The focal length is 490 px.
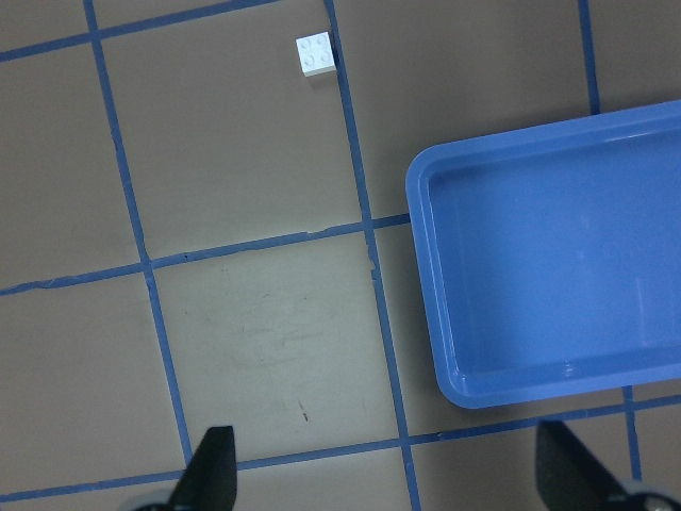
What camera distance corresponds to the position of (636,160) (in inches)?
19.40

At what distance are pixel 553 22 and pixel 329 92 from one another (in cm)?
23.0

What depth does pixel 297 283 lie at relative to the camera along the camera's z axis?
0.522 meters

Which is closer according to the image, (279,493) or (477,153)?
(477,153)

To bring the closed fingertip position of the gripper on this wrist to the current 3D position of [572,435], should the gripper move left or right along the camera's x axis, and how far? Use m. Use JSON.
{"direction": "right", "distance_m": 0.049}

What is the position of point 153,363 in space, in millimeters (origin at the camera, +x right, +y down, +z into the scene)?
(-210, 119, 539)

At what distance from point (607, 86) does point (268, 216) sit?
0.363m

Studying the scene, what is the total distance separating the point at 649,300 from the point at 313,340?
0.353 m

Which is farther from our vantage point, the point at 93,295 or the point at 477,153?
the point at 93,295

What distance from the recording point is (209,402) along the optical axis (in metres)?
0.542

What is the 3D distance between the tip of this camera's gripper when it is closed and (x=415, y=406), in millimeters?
393

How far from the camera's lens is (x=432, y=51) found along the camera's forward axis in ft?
1.606

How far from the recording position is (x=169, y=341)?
535mm

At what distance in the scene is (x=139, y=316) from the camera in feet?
1.751

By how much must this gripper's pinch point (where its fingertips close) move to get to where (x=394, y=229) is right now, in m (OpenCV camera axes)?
(0.039, -0.085, 0.351)

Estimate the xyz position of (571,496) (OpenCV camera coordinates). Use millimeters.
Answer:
(56, 60, 122)

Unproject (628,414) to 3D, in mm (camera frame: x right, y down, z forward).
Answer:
(304, 172, 526)

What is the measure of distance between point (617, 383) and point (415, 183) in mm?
286

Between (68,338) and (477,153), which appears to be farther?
(68,338)

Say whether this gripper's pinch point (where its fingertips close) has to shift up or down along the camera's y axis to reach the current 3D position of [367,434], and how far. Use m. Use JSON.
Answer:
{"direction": "down", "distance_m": 0.139}

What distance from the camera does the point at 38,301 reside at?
536mm

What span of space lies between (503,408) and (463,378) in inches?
2.21

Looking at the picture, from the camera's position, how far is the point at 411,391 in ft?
1.744

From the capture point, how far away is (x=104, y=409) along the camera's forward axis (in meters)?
0.548

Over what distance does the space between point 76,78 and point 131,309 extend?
9.73 inches
